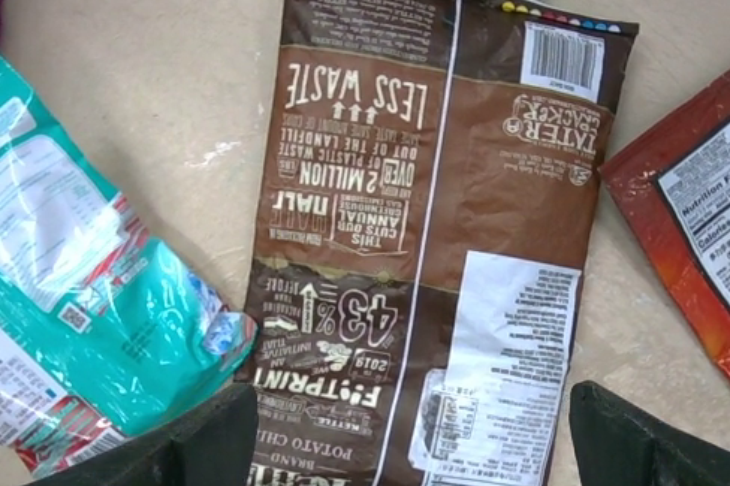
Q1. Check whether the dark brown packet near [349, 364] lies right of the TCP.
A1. no

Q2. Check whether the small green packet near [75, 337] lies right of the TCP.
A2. no

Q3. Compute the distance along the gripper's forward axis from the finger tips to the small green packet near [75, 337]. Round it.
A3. The small green packet near [75, 337] is 8 cm ahead.

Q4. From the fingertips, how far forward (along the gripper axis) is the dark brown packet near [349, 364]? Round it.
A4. 9 cm in the pointing direction.

